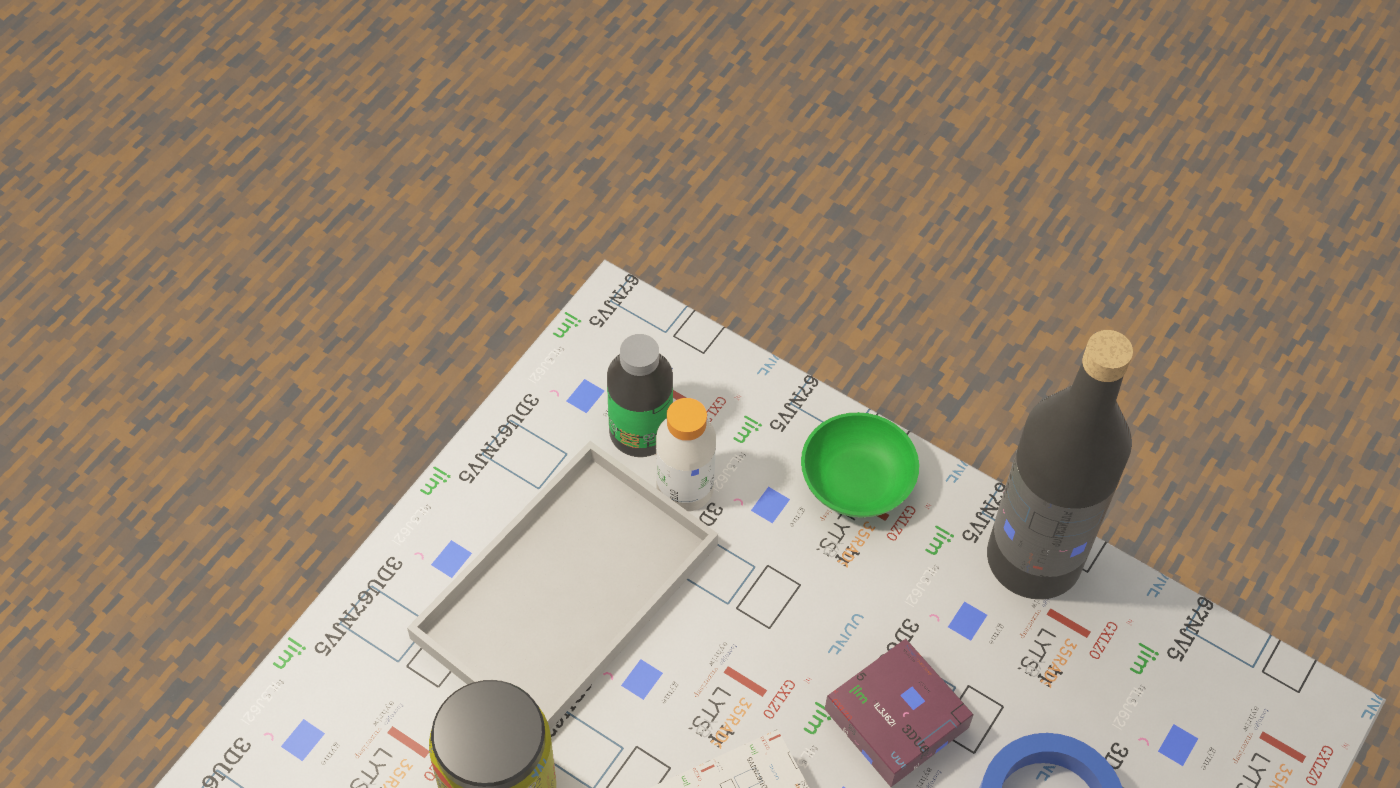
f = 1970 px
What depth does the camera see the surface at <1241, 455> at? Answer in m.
about 2.52 metres
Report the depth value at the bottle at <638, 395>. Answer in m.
about 1.51 metres
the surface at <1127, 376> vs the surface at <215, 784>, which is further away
the surface at <1127, 376>
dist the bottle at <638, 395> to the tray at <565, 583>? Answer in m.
about 0.16 metres
